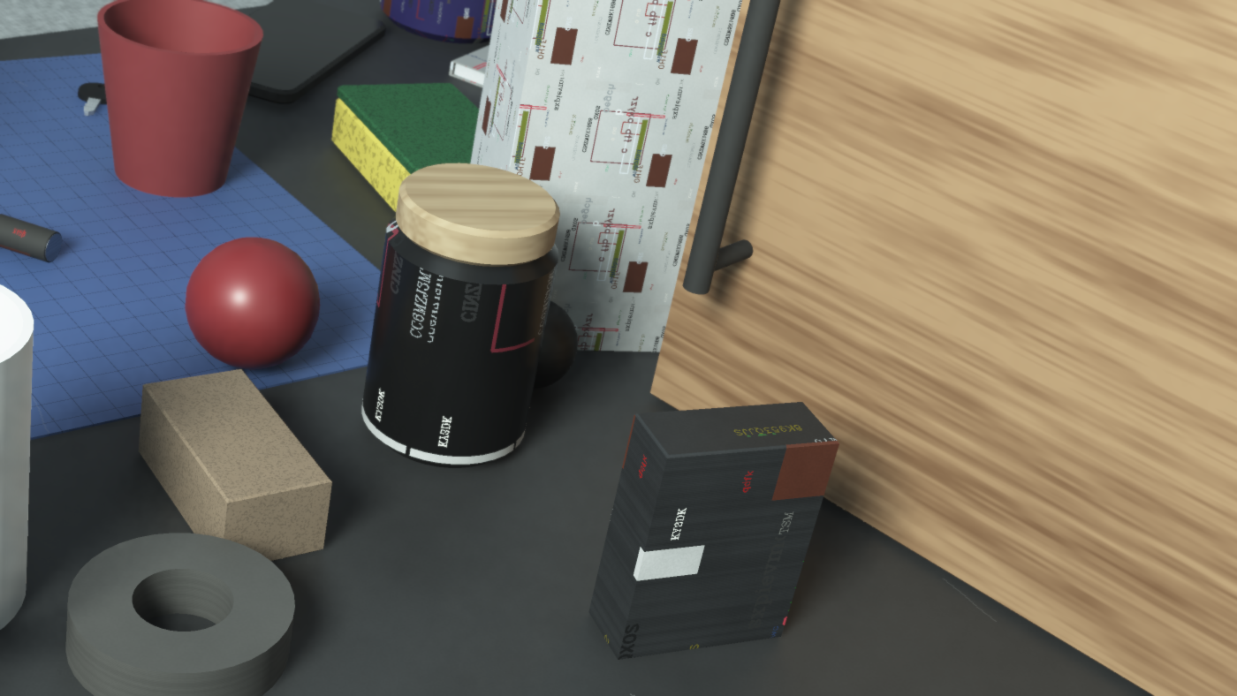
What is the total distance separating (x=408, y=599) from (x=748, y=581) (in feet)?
0.395

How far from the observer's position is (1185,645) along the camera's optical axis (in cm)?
61.8

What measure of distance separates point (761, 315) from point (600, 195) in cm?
9.3

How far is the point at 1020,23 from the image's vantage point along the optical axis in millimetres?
594

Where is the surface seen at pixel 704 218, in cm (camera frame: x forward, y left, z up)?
(66.2, -3.3, 5.0)

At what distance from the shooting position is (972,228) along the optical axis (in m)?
0.628

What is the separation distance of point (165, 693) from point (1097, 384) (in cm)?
33.7

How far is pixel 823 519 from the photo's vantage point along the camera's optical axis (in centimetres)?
69.8

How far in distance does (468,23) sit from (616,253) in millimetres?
381

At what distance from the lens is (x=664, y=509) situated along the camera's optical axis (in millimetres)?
565

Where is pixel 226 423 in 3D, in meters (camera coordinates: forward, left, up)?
(0.620, 0.142, -0.027)

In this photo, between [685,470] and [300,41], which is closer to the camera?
[685,470]

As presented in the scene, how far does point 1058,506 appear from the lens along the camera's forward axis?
0.637 metres

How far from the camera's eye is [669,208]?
2.472 ft

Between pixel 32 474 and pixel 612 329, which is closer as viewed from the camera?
pixel 32 474

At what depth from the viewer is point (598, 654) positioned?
59.6cm

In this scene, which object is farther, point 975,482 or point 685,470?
point 975,482
